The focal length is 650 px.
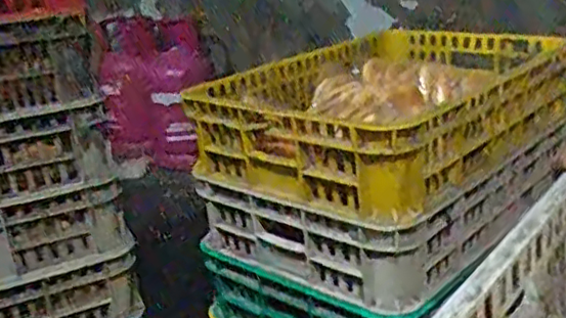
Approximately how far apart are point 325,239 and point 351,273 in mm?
58

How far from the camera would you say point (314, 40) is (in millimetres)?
1245

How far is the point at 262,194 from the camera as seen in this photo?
99.5 cm

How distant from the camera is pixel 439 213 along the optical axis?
87.1 cm

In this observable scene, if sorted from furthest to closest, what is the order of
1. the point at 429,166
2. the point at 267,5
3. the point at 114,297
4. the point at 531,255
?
the point at 114,297 → the point at 267,5 → the point at 429,166 → the point at 531,255

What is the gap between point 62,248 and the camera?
3.925 ft

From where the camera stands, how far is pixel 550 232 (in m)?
0.52

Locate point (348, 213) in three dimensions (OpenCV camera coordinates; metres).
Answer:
(0.088, 0.073, 0.873)

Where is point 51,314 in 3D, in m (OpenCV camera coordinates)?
(-0.399, 0.268, 1.132)

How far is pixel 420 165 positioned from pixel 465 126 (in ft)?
0.30

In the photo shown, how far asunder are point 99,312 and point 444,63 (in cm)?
83.0

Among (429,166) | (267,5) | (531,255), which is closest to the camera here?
(531,255)

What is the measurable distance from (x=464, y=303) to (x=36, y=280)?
0.88 metres

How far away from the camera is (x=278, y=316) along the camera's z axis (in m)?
1.06

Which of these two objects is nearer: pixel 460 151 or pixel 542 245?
pixel 542 245

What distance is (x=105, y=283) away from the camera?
1169mm

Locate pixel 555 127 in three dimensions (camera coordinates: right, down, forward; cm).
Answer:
(47.7, -5.6, 113.8)

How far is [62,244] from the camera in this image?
46.43 inches

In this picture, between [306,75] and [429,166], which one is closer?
[429,166]

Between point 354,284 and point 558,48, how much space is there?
57.4cm

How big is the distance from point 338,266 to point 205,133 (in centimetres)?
29.0

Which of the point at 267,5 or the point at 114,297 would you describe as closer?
the point at 267,5

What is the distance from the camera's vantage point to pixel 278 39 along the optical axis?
1179mm
